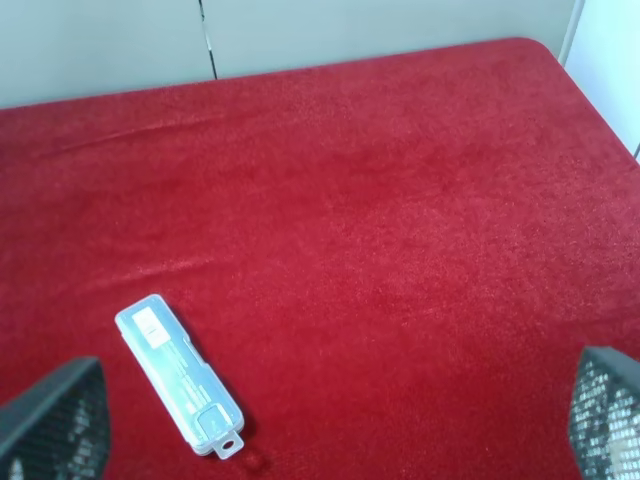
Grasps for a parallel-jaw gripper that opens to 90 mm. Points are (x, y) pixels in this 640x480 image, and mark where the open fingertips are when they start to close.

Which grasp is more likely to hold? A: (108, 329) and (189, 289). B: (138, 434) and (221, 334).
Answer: B

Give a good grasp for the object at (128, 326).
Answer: [[142, 403], [219, 355]]

